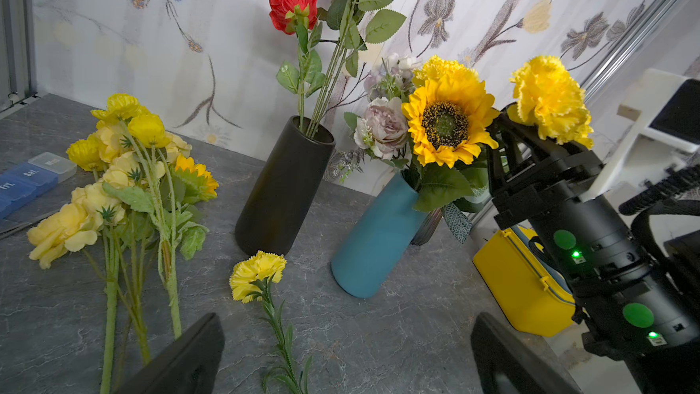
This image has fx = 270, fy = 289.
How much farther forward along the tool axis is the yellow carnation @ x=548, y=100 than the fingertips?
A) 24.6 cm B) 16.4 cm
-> B
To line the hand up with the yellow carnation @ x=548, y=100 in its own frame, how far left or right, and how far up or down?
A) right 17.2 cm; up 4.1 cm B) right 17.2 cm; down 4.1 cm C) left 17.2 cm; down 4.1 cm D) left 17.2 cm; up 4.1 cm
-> A
